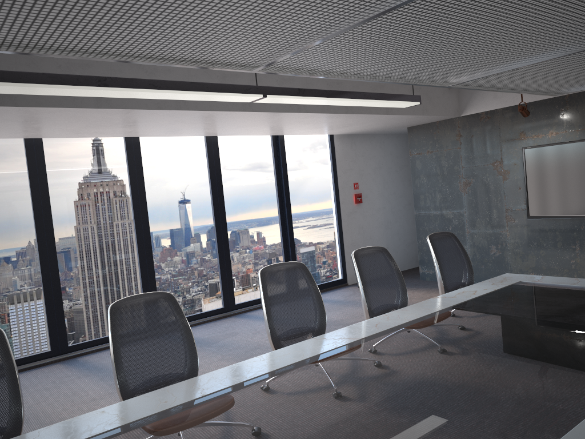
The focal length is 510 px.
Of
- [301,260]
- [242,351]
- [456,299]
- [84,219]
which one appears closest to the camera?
[456,299]

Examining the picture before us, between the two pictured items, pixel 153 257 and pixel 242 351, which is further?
pixel 153 257

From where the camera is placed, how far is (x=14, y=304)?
5.63 meters

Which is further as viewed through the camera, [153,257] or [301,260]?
[301,260]

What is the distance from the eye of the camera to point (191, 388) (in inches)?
99.2

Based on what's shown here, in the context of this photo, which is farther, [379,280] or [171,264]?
[171,264]

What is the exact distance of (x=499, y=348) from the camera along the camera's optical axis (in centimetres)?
265

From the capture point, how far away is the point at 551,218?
6.52m

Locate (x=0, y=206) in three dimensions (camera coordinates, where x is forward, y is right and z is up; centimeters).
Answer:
(557, -321, 14)

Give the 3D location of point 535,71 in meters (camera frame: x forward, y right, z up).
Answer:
(3.40, 1.63, 0.99)

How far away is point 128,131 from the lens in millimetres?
5741

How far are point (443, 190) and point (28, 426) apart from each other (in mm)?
6264

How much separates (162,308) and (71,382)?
9.14ft

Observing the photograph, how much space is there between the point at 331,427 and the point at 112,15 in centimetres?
169

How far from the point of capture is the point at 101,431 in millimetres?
2130

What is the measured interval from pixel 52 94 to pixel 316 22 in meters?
2.09

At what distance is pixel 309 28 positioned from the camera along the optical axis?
6.65ft

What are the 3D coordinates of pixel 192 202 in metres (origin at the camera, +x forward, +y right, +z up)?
(6.98, -1.38, 0.23)

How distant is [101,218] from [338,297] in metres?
3.61

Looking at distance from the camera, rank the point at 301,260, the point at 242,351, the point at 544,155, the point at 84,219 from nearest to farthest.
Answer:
1. the point at 242,351
2. the point at 84,219
3. the point at 544,155
4. the point at 301,260

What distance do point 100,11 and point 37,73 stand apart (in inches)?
67.1

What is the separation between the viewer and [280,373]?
8.57ft

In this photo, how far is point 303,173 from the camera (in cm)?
811
